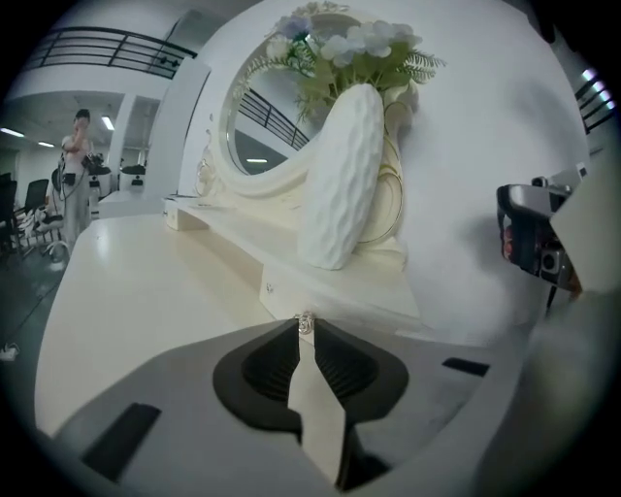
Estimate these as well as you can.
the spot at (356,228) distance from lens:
14 cm
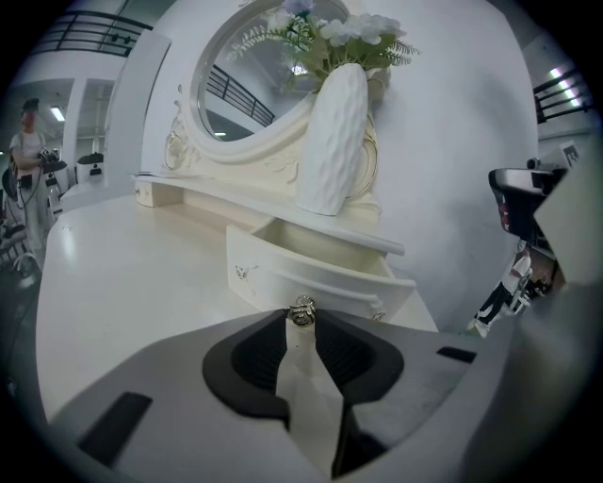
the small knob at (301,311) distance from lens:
10 cm
